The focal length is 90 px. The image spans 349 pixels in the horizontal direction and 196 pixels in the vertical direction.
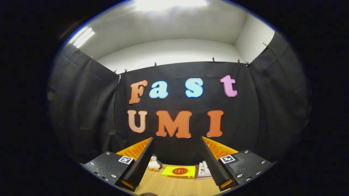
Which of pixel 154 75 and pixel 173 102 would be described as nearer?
pixel 173 102

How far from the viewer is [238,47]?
1.44m

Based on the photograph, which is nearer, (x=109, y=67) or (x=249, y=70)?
(x=249, y=70)

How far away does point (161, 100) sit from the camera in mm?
949

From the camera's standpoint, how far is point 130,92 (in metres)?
1.13

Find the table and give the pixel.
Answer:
(174, 184)

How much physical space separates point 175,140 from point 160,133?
17.3 centimetres

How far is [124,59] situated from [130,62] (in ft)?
1.21

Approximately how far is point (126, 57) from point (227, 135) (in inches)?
103.60

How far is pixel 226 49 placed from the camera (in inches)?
58.88

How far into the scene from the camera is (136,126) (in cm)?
96.5

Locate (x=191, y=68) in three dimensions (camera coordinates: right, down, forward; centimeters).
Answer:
(16.4, -45.1, 96.6)

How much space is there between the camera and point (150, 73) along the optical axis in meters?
1.11

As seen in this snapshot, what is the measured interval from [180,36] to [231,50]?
4.163 feet

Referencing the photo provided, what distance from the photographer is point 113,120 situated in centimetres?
103.7

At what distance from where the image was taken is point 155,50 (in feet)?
5.34

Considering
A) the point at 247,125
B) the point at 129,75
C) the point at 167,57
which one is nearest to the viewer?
the point at 247,125

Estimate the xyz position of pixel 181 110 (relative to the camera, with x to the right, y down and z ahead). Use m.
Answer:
(0.036, 0.100, 0.861)
